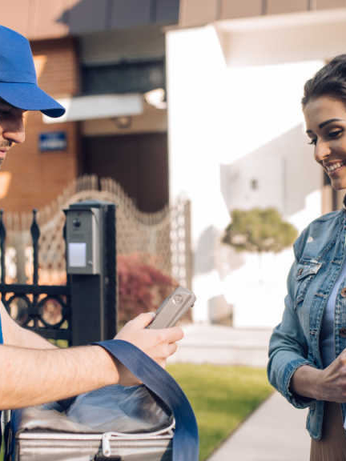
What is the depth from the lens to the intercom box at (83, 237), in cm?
261.5
